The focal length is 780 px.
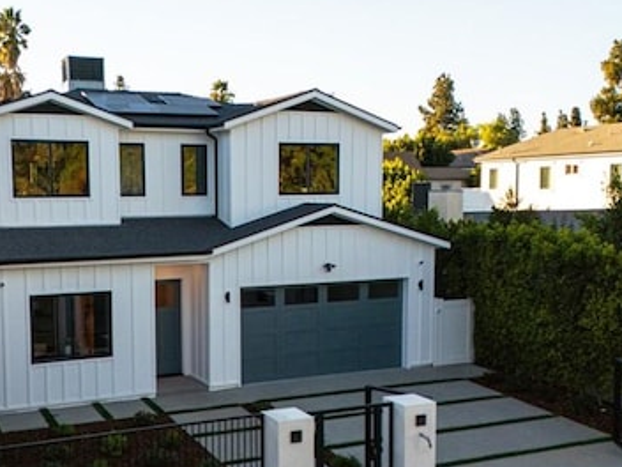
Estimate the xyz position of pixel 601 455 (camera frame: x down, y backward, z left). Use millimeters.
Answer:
(3326, -12063, -4314)

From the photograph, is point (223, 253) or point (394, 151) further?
point (394, 151)

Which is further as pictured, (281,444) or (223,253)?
(223,253)

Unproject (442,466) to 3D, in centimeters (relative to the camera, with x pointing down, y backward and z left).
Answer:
(334, -1130, -187)

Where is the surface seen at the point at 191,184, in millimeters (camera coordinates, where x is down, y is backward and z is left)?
(-1120, -17708, 2743)

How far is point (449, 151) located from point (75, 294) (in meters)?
48.2

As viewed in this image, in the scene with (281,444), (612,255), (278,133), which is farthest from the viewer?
(278,133)

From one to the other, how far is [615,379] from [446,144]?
49449 mm

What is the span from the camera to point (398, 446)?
31.0ft

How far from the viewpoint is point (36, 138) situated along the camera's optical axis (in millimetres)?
15196

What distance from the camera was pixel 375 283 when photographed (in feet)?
56.6

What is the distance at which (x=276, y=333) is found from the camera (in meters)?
16.1

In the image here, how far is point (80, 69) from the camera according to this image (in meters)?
21.3

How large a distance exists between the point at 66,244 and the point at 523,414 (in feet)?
29.1

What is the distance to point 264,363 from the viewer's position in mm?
15944

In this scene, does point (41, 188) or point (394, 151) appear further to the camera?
point (394, 151)

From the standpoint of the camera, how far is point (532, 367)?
623 inches

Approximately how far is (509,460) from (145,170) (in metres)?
9.76

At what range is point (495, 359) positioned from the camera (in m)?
17.3

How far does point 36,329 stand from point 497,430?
323 inches

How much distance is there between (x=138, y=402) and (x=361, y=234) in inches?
232

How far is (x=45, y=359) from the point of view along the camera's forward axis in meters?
13.7

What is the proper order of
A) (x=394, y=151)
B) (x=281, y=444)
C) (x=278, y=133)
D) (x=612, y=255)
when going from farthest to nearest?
(x=394, y=151), (x=278, y=133), (x=612, y=255), (x=281, y=444)
